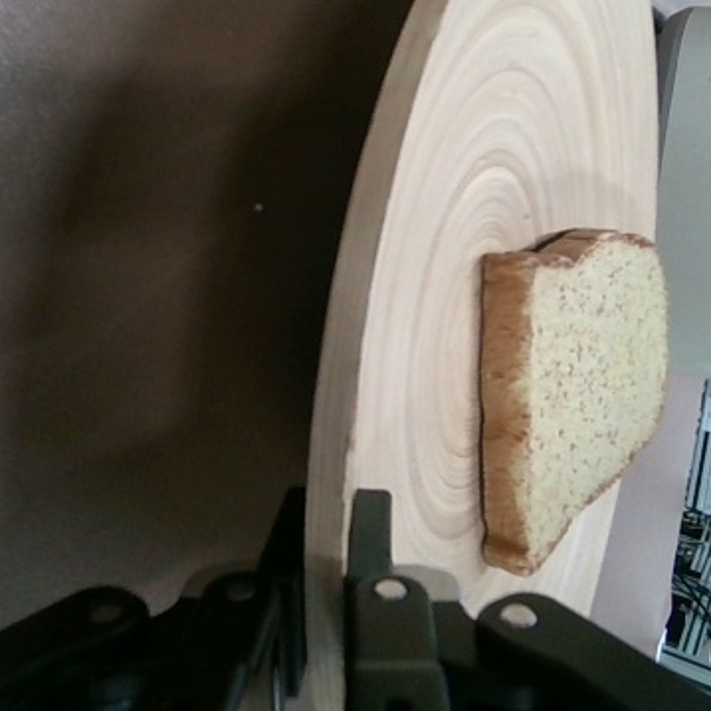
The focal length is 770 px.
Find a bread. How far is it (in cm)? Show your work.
Location: (577, 305)
Edges: (573, 232), (573, 517)
Size in the image = 517 - 232 = 285 px
Physical size: about 10.6 cm
Depth = focal length * physical size / size in the image = 770 * 10.6 / 285 = 28.6 cm
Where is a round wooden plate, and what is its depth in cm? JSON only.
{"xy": [515, 125], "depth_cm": 25.8}
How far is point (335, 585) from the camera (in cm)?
12.7
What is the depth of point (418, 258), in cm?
21.8
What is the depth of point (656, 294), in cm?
33.0
